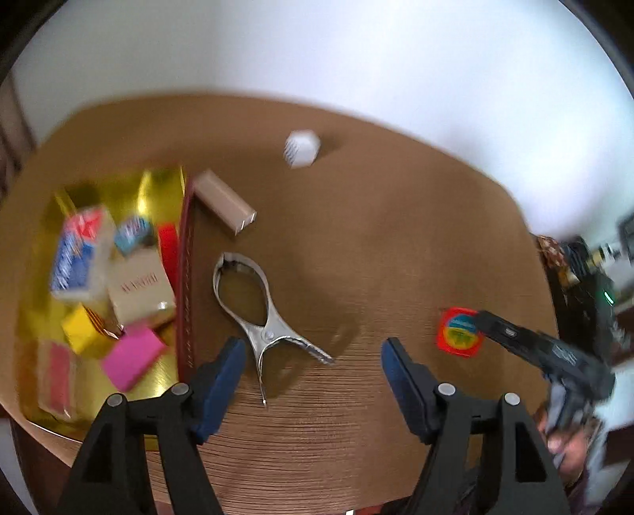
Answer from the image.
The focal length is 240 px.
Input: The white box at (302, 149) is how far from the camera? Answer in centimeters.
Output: 27.1 cm
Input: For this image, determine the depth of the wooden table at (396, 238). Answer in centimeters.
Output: 30.2 cm
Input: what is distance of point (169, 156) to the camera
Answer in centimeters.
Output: 25.9 cm
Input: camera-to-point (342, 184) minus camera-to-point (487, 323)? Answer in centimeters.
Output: 14.9 cm
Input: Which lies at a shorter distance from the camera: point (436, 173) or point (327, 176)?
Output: point (327, 176)
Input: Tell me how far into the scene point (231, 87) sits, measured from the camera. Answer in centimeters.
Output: 35.9 cm
